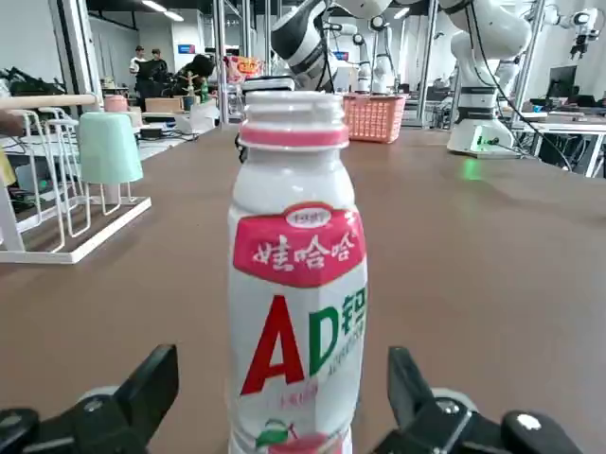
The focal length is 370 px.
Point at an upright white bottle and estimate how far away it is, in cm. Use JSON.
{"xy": [298, 285], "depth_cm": 13.1}
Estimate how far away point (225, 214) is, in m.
0.601
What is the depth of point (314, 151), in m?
0.123
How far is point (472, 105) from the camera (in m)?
1.157
